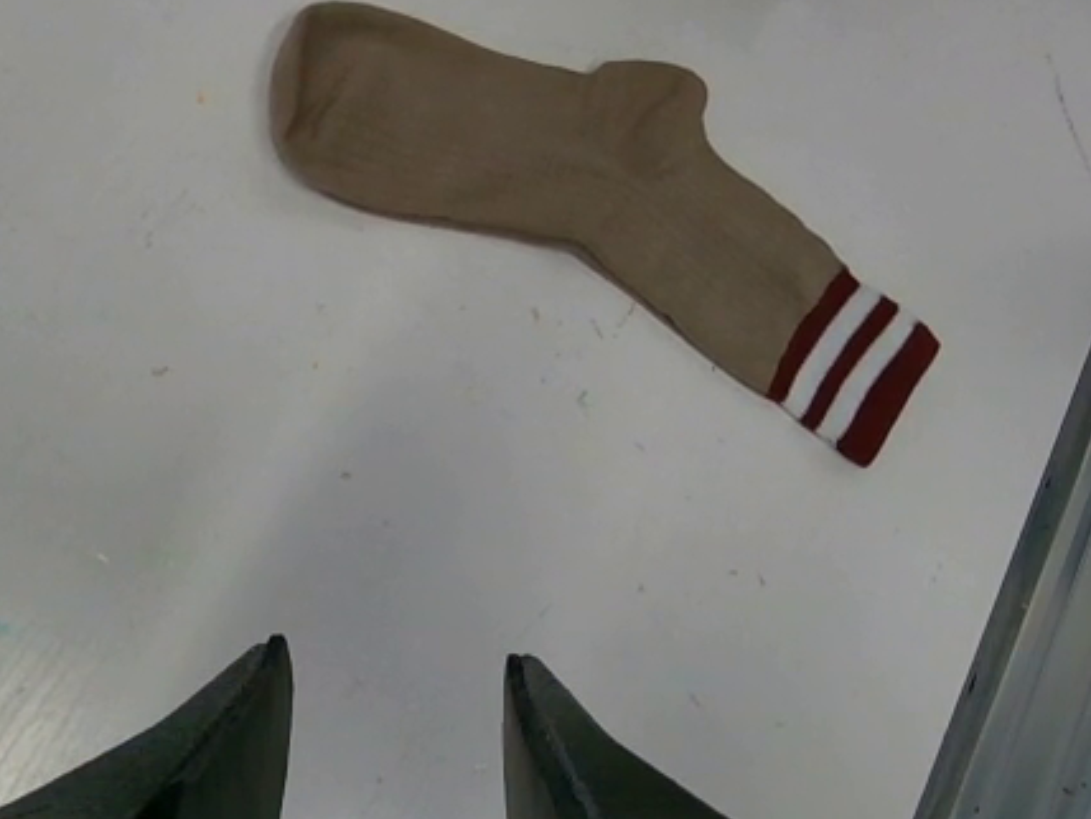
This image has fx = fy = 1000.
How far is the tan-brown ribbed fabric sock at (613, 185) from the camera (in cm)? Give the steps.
Real size ≈ 30.2 cm
Endpoints: (293, 23), (937, 350)
Size in pixels = √((937 − 293)² + (350 − 23)²) = 722 px
Distance = focal length × real size ÷ size in pixels = 1000 × 30.2 ÷ 722 = 41.8 cm
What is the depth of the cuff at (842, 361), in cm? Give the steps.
Real size ≈ 5.8 cm
Endpoints: (797, 331), (905, 403)
Size in pixels = √((905 − 797)² + (403 − 331)²) = 130 px
Distance = focal length × real size ÷ size in pixels = 1000 × 5.8 ÷ 130 = 44.6 cm
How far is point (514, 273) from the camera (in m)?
0.40
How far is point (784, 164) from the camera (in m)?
0.45
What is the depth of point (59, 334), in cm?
34.6
